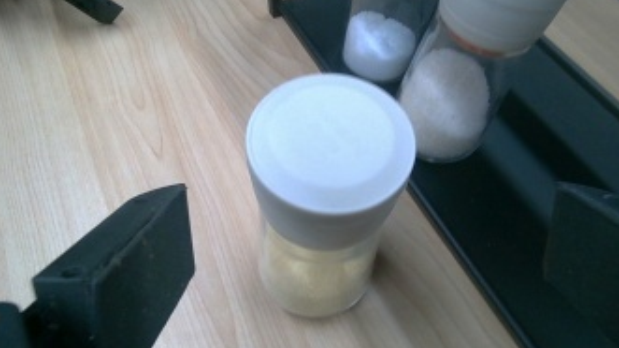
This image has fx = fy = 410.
(1) In this image, is the white-capped jar seen at <330, 135> narrower than 2.6 inches? Write 1 for yes and 0 for no.
Solution: 1
